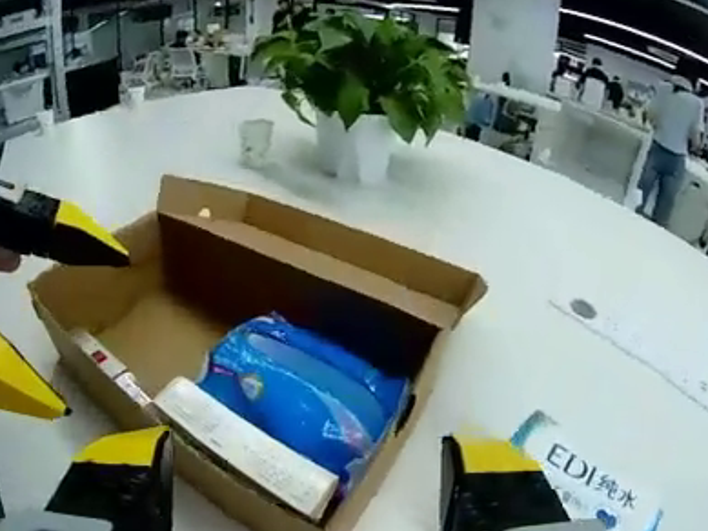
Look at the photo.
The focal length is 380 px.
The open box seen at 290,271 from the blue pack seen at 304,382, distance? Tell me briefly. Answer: About 9.0 cm.
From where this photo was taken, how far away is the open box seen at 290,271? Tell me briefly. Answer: I'd say 28.8 cm.
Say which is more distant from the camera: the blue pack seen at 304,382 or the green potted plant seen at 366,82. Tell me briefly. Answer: My answer is the green potted plant.
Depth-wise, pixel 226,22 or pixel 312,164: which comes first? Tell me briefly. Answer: Closer: pixel 312,164
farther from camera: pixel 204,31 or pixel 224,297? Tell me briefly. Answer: My answer is pixel 204,31.
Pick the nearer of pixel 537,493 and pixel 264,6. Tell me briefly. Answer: Pixel 537,493.
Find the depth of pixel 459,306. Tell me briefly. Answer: Depth: 38.3 cm.
